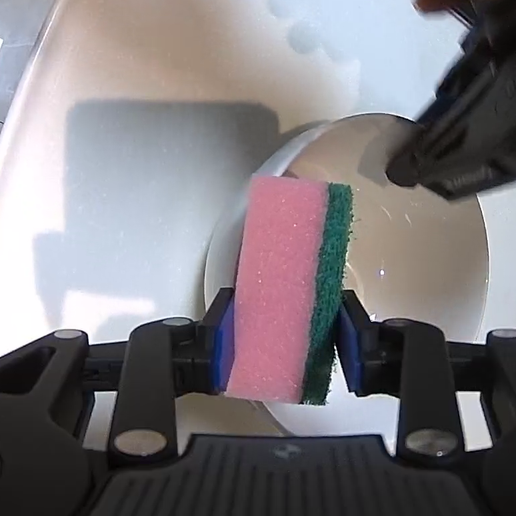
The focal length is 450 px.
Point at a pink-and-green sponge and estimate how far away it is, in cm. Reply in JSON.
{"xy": [293, 283], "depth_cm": 13.1}
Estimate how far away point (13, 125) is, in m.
0.159
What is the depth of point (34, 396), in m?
0.064
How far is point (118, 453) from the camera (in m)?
0.057
